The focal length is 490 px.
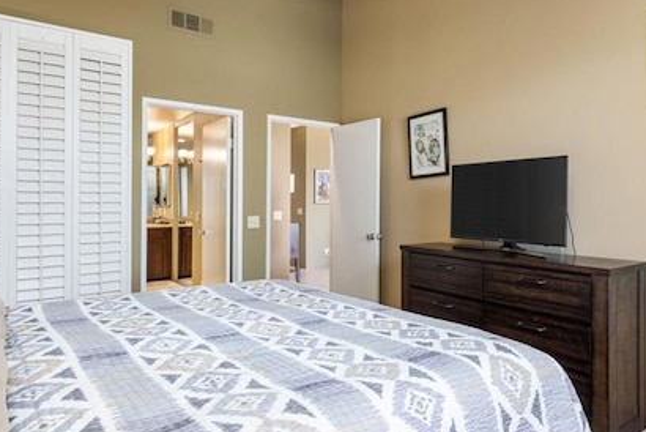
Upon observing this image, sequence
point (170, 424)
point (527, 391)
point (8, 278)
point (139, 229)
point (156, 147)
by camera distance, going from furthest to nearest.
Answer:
point (156, 147) → point (139, 229) → point (8, 278) → point (527, 391) → point (170, 424)

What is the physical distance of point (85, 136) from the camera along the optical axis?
3.55m

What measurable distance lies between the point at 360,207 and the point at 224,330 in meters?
2.85

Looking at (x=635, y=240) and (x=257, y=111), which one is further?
(x=257, y=111)

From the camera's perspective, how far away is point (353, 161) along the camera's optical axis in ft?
15.3

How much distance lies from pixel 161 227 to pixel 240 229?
11.7ft

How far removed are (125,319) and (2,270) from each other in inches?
67.4

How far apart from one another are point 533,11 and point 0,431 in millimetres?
3554

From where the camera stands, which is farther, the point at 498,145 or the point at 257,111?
the point at 257,111

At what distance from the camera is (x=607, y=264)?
8.23ft

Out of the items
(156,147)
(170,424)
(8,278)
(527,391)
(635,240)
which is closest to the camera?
(170,424)

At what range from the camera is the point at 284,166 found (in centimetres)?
705

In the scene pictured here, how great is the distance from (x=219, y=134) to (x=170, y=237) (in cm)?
341

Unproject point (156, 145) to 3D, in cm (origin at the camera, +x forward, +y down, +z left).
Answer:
(886, -124, 285)

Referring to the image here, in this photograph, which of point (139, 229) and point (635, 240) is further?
point (139, 229)

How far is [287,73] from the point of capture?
475cm

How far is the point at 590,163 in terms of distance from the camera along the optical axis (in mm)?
2900

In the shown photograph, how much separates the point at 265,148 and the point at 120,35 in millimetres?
1468

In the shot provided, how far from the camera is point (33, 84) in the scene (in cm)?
340

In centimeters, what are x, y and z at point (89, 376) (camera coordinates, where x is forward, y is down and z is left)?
(143, 43, 63)

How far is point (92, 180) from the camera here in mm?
3573

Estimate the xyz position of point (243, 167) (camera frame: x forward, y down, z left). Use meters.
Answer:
(4.53, -0.44, 0.70)

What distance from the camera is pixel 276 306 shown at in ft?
7.36
